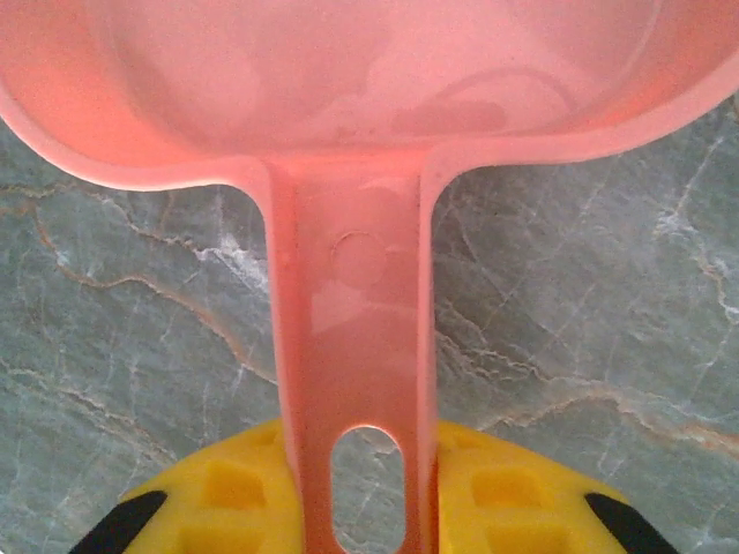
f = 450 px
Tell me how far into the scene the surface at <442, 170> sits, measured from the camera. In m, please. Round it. 0.07
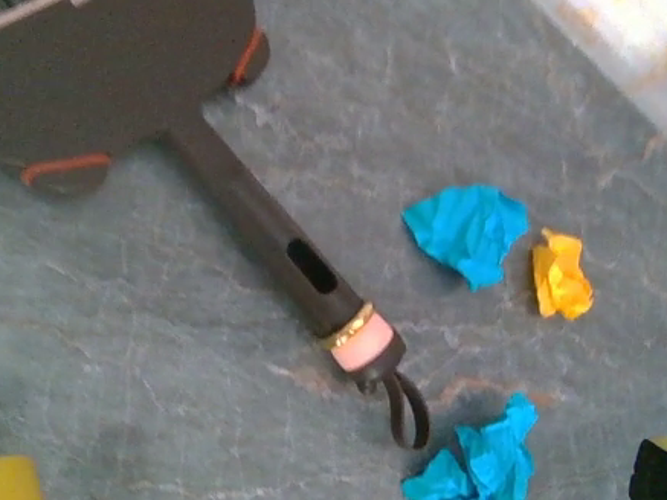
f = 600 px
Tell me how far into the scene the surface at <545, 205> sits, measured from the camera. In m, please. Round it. 0.37
